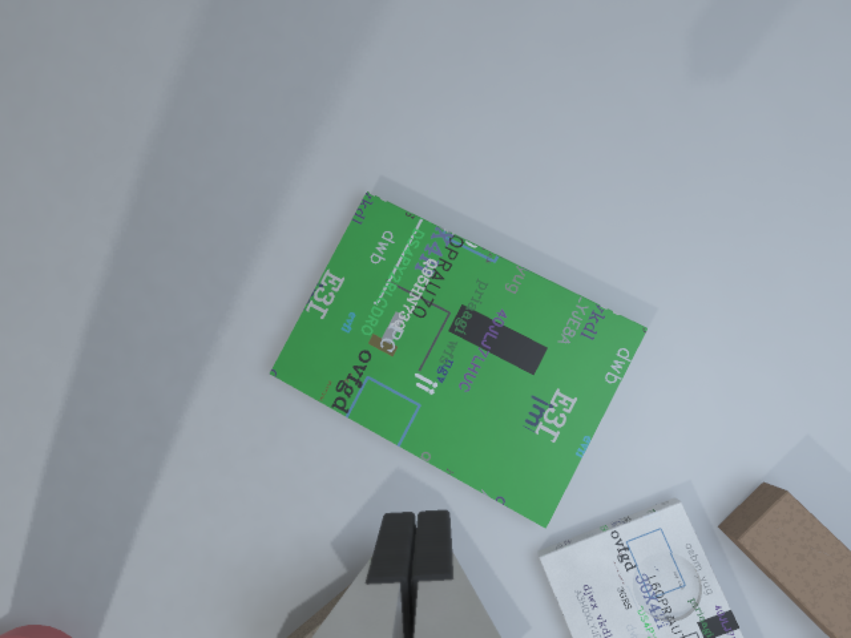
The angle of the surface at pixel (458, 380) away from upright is 90°.
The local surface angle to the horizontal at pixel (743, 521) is 89°.
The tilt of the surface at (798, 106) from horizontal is 0°.
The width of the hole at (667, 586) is 3.6 centimeters.
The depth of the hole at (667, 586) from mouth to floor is 0.4 centimeters.
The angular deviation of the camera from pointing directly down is 9°.
